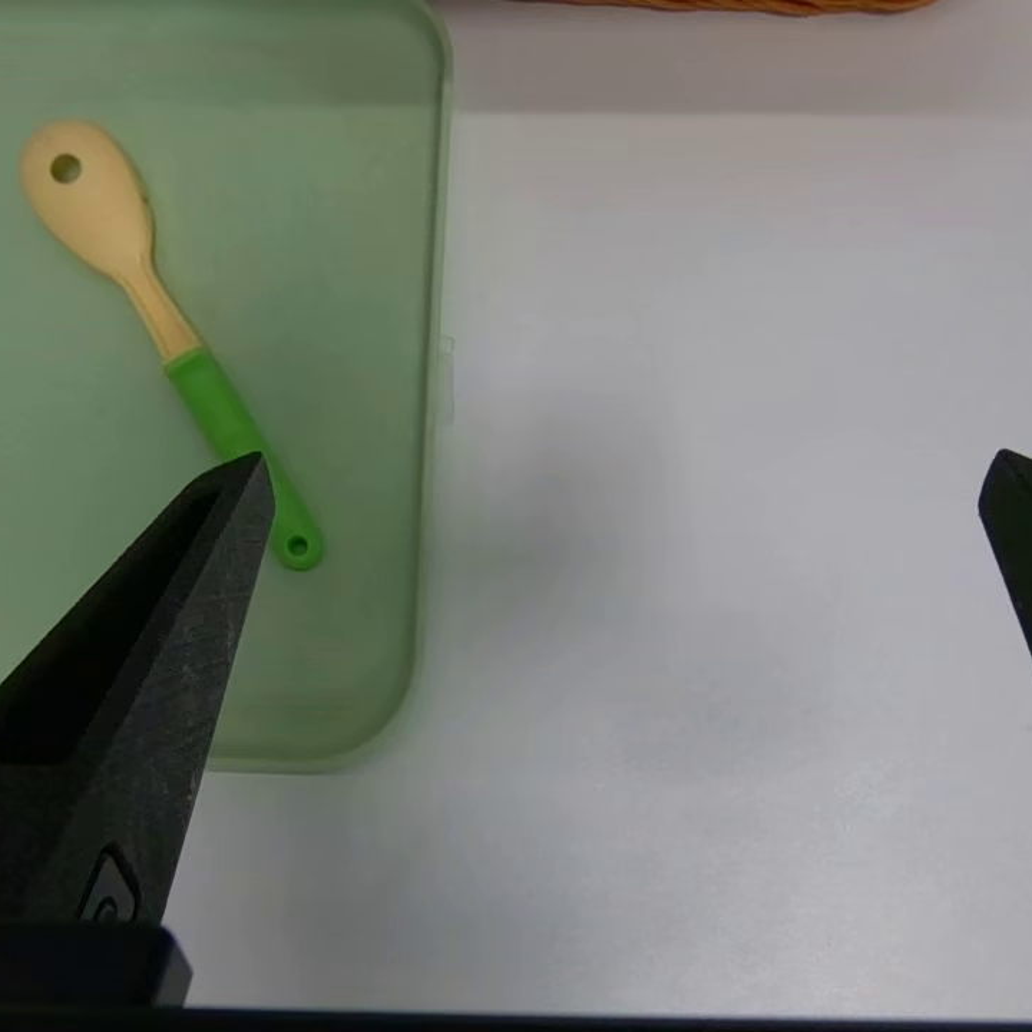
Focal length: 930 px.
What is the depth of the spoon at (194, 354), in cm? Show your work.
True size ≈ 16.8 cm
Edge pixels: (42, 126), (323, 547)
Size in pixels = √((323 - 42)² + (547 - 126)²) = 506 px
Distance = focal length · true size / size in pixels = 930 · 16.8 / 506 = 30.9 cm
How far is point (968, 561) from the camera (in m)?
0.30
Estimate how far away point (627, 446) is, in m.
0.30
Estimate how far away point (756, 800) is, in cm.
28.4
